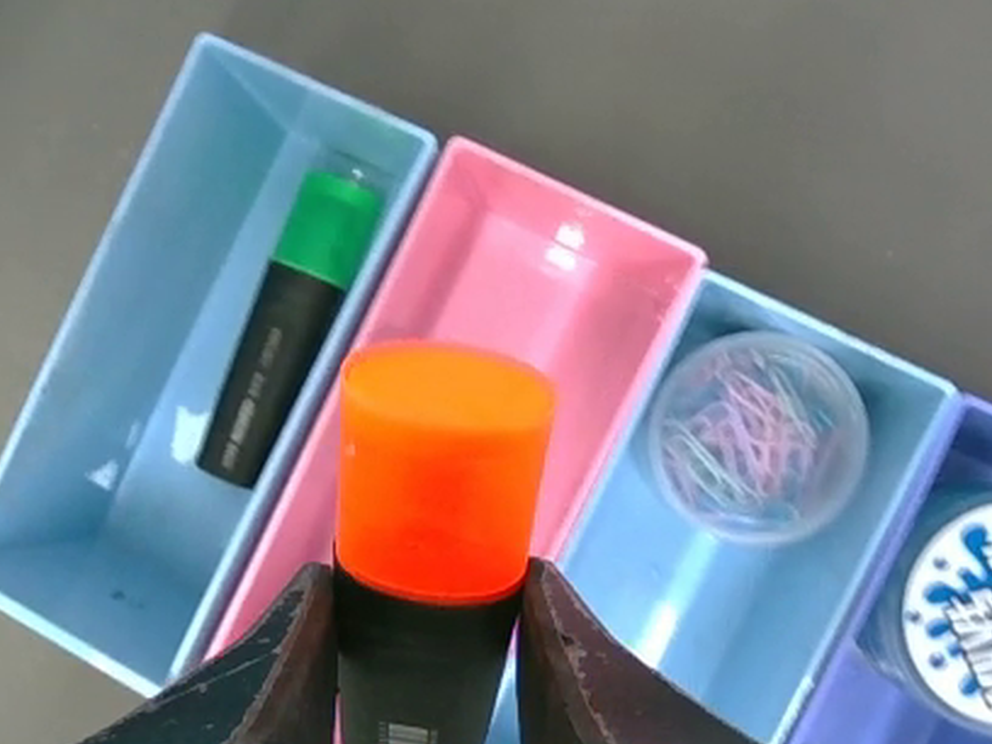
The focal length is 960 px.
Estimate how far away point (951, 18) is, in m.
0.31
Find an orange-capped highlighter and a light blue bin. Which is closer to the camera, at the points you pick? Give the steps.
Orange-capped highlighter: at (448, 421), depth: about 11.8 cm
Light blue bin: at (103, 540), depth: about 32.8 cm
Compare the depths: 11.8 < 32.8
Closer to the camera: orange-capped highlighter
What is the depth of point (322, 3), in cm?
32.5
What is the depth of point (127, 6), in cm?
33.1
